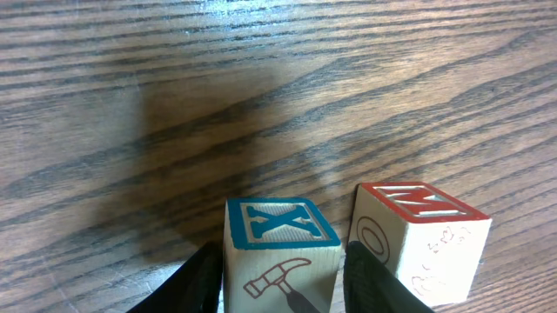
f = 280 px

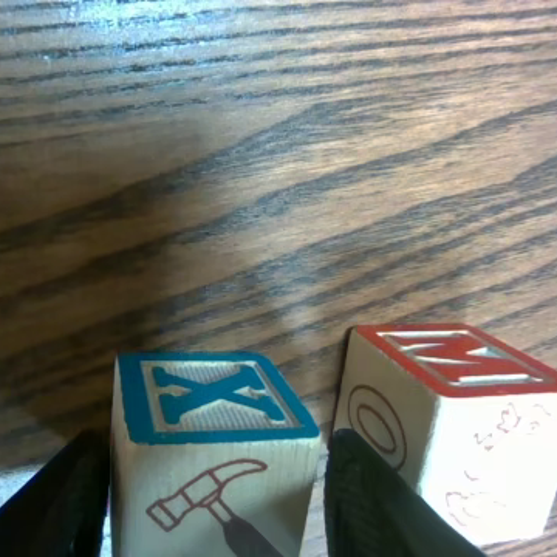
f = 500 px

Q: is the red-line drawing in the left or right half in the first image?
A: right
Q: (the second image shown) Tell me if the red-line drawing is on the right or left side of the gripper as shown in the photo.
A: right
